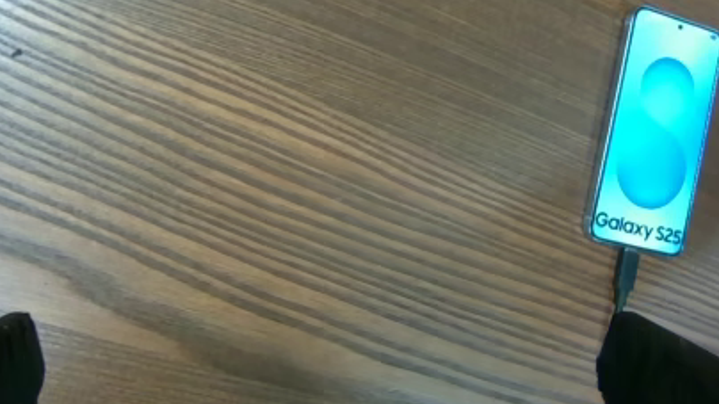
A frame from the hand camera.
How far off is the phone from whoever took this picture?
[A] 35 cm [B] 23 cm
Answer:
A
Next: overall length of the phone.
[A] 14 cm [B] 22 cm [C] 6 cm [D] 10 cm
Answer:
A
